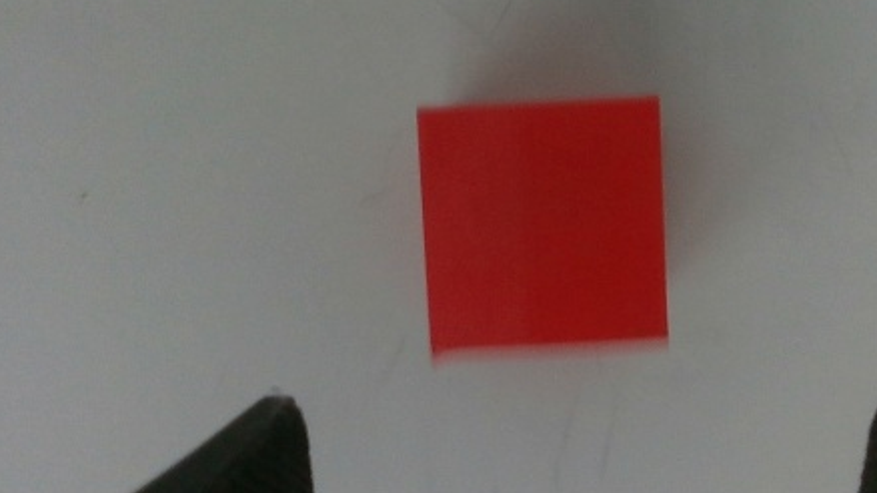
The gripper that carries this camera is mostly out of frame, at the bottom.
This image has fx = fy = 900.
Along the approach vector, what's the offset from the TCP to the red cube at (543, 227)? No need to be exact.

About 6 centimeters

